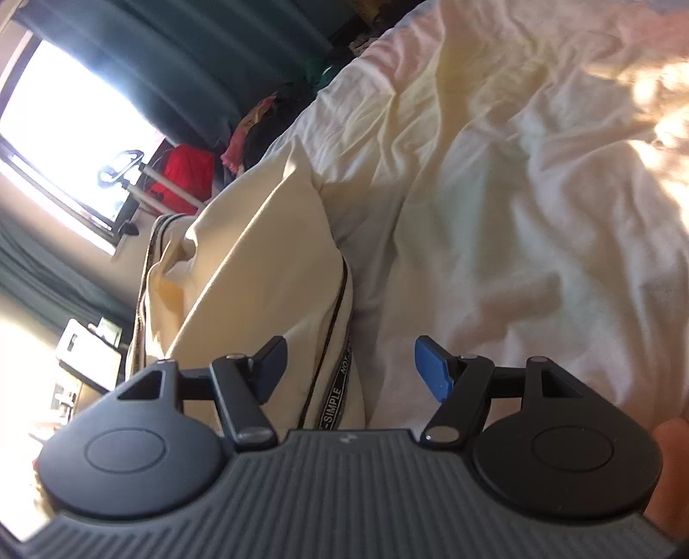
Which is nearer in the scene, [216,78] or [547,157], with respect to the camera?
[547,157]

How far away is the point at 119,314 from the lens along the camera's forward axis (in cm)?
165.3

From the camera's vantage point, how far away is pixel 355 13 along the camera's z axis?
4.543 ft

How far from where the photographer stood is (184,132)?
4.472 feet

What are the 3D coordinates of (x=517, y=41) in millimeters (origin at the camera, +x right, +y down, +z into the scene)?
(227, -307, 311)

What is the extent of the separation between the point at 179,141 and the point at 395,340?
1620 mm

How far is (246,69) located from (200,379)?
1.73m

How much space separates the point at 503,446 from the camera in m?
0.05

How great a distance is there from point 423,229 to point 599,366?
16.4cm

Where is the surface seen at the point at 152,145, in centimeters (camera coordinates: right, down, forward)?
(-111.8, -68.5, 146.0)

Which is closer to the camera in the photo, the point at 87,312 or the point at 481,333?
the point at 481,333

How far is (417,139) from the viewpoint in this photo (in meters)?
0.33

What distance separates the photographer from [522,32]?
12.22 inches

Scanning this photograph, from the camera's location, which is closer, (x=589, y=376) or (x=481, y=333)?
(x=589, y=376)

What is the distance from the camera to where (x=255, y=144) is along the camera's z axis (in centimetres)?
111.2

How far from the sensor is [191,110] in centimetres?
133.0

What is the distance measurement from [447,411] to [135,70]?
182.6 centimetres

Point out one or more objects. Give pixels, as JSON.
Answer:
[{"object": "trousers", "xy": [258, 266]}]
